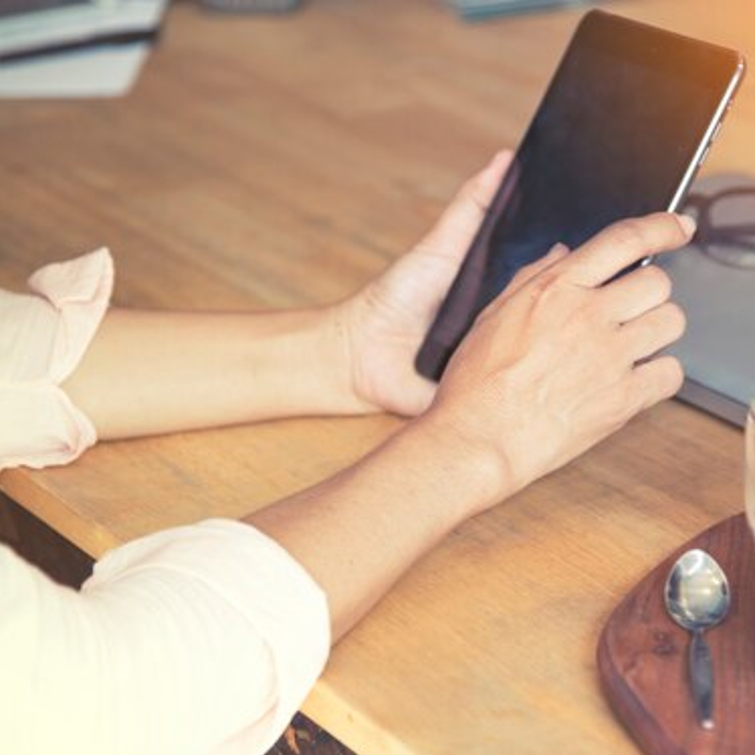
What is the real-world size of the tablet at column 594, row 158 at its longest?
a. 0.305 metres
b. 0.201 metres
b. 0.201 metres
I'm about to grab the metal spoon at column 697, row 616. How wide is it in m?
0.021 metres
